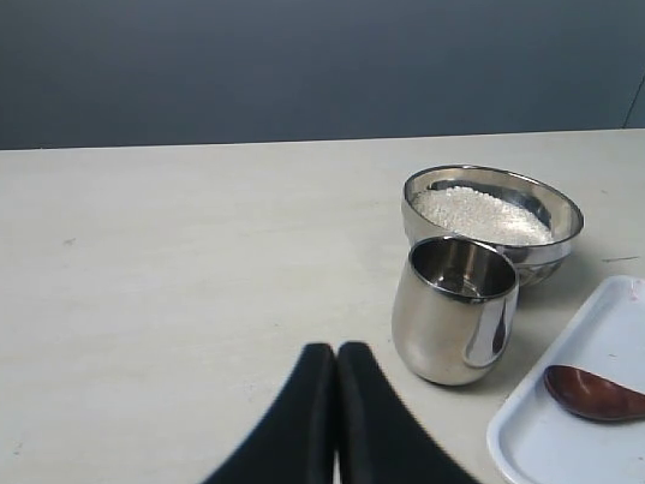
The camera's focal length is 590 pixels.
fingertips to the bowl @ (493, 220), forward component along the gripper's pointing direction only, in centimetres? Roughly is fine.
29 centimetres
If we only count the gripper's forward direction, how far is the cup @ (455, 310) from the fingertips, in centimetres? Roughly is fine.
16 centimetres
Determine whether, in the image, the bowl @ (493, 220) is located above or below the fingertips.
above
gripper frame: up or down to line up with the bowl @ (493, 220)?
down
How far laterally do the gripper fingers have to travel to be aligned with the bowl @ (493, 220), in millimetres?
115 millimetres right
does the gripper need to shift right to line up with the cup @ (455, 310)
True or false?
true
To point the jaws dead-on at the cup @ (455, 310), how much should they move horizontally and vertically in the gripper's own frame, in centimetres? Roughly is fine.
6 centimetres right, then 7 centimetres down
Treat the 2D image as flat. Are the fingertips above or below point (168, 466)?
above
